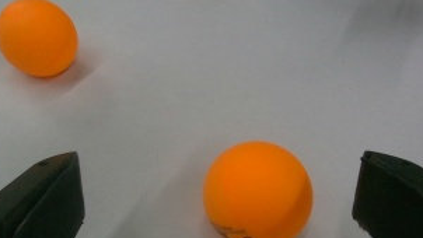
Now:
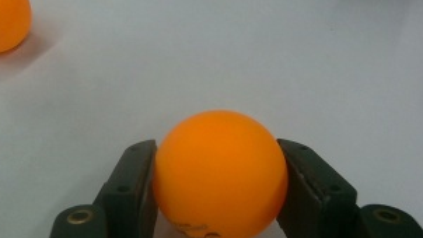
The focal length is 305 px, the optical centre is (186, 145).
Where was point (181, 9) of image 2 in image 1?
[206, 41]
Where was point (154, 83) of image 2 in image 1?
[182, 105]
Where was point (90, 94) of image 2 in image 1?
[125, 114]
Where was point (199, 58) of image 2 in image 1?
[222, 84]
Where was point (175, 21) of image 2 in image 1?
[201, 52]
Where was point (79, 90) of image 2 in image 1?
[115, 110]
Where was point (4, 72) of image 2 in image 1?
[52, 92]
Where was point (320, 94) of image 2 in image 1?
[332, 119]
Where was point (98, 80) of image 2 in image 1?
[132, 102]
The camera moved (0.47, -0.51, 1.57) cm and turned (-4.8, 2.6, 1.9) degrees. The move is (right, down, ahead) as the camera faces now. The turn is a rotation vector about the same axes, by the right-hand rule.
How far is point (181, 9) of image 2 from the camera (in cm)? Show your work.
Match in image 1: (206, 41)
Lens distortion: small
With the camera's turn undone = (206, 41) rotated by (4.8, -2.6, -1.9) degrees = (189, 11)
Parallax in x = 189 - 181 = 8 px, too small to triangulate
Estimated depth ≈ 18.2 cm
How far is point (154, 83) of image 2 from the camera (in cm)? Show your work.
Match in image 1: (182, 105)
Lens distortion: small
With the camera's turn undone = (182, 105) rotated by (4.8, -2.6, -1.9) degrees = (166, 79)
Parallax in x = 166 - 154 = 12 px
Pixels from centre = 166 - 186 = -20 px
Depth = (focal length * move right - pixels from centre * move ahead) / parallax = (305 * 0.47 - (-20) * 1.57) / 12 = (143.35 - (-31.4)) / 12 = 174.75 / 12 = 14.6 cm
